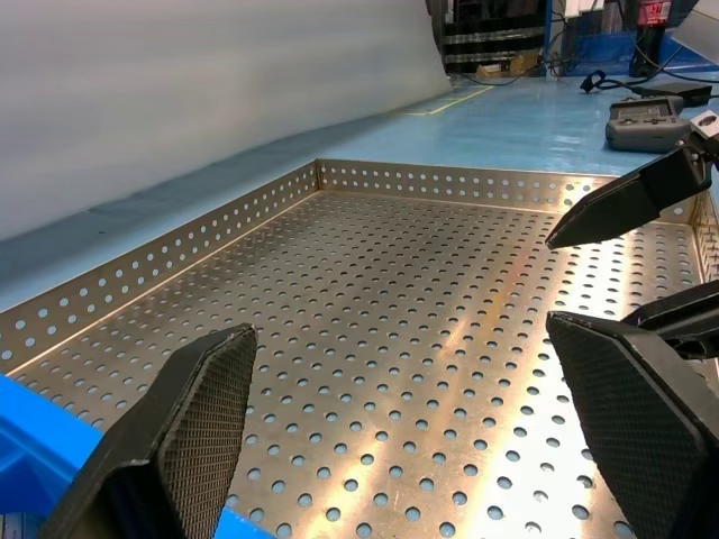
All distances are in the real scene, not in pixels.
### Can you estimate how far the point at (x=519, y=290) is from the point at (x=36, y=261)?
0.522 m

### Looking at this photo, what's the depth of the point at (x=599, y=304)?
0.334 m

### What distance is the point at (x=291, y=514) from the camera at?
0.211 m

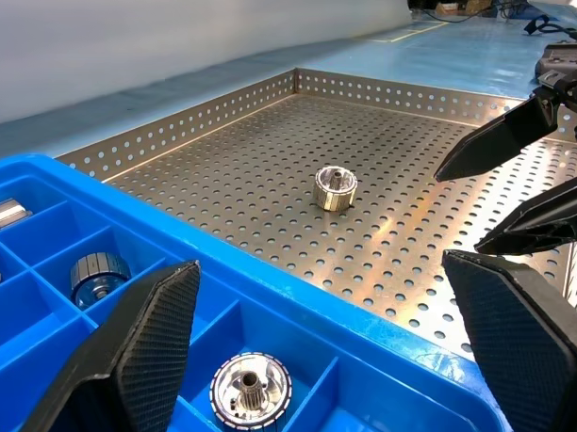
### Can you estimate how far the point at (x=527, y=77) is from the point at (x=408, y=311)?
0.663 m

### Looking at this photo, what's the depth of the point at (x=422, y=121)?
0.552 m

### What distance is the point at (x=38, y=279) from the camera at?
0.209 m

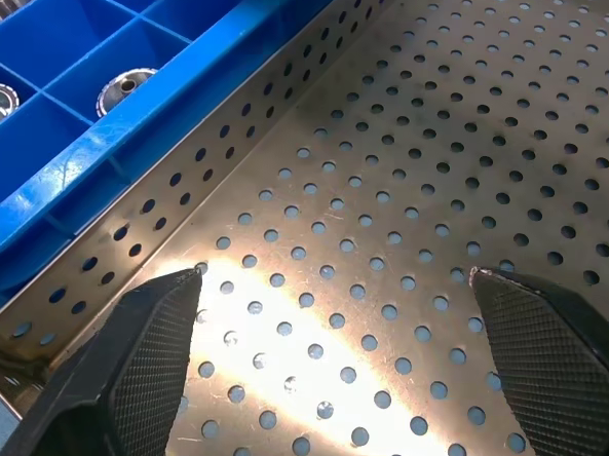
### Can you estimate how far the point at (x=111, y=58) is from the point at (x=367, y=302)?
0.168 m

### Looking at this photo, what's the depth of the point at (x=150, y=207)?
0.174 m

### What distance is the point at (x=591, y=276) from the camera at?
0.192 m

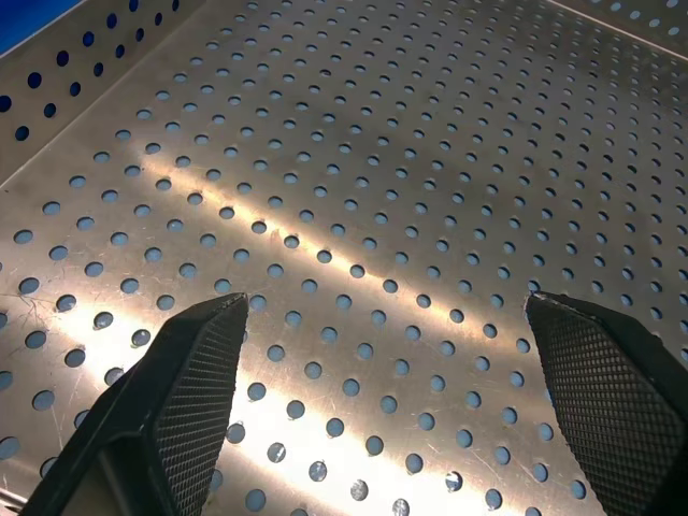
### Can you estimate how far the point at (x=289, y=210) is from the point at (x=595, y=359)?
0.154 m

### Looking at this photo, what's the depth of the point at (x=392, y=344)?
0.184 m

### What distance is the point at (x=289, y=210) from the camera at?
0.207 m

